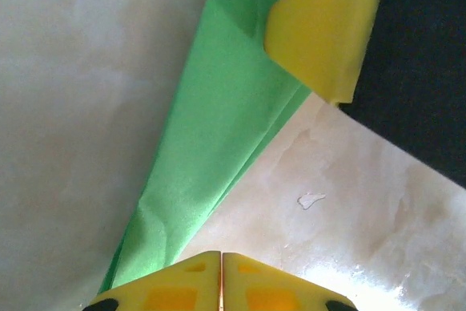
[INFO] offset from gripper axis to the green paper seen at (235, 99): Right by 0.4 centimeters; up by 4.1 centimeters.
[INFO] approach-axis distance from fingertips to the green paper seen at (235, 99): 3.3 centimeters.
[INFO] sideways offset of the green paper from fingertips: Right by 0.4 centimeters.
